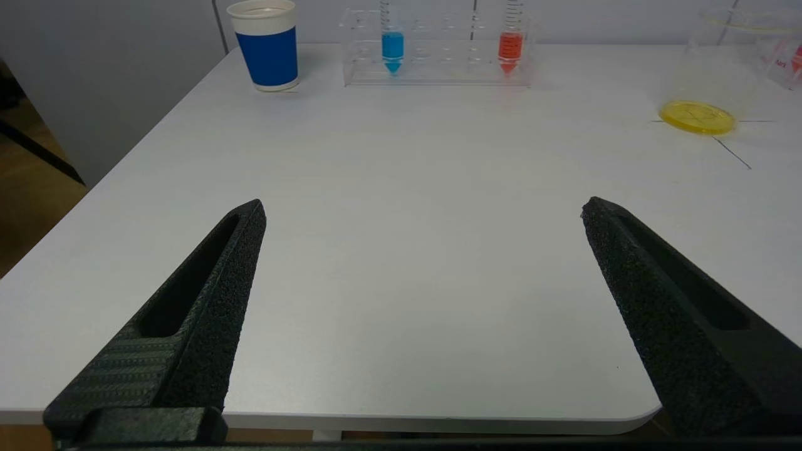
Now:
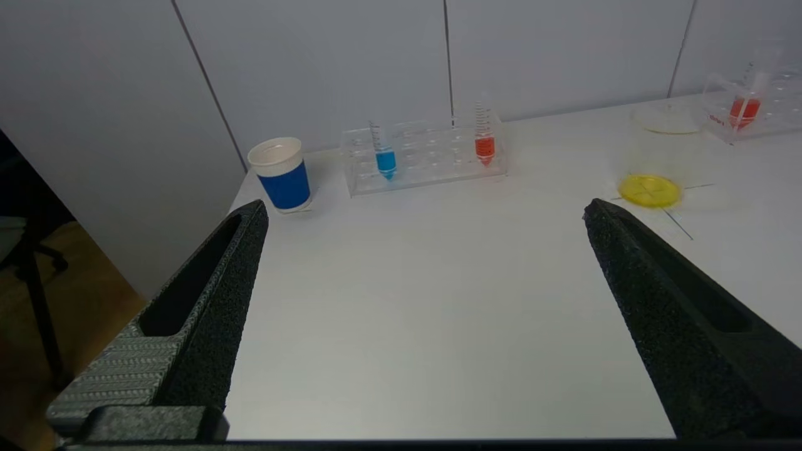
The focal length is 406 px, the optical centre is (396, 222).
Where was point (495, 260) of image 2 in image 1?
[510, 159]
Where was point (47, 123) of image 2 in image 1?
out of view
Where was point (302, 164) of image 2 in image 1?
[292, 32]
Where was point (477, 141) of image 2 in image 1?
[503, 38]
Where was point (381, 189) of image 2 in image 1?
[382, 81]
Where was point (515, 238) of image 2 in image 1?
[536, 142]
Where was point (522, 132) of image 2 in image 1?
[550, 54]
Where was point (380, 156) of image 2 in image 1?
[386, 38]
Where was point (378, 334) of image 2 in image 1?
[357, 213]
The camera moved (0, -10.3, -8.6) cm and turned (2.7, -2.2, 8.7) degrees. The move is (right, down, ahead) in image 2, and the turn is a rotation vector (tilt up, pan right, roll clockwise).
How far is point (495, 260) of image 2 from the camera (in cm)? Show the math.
Match in image 1: (510, 159)
Lens distortion: small
Corrected for the turn = (510, 159) rotated by (-2.7, 2.2, -8.7) degrees = (517, 160)
Disparity in y = 160 − 260 = -100 px
Pixels from centre = 160 − 222 = -62 px
Depth = (focal length × move down − pixels from centre × move ahead) / disparity = (406 × (-10.3) − (-62) × (-8.6)) / (-100) = (-4181.8 − 533.2) / (-100) = -4715 / (-100) = 47.1 cm
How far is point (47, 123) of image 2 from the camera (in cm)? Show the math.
Match in image 1: out of view, so can't triangulate
Depth by eye ≈ 75.0 cm
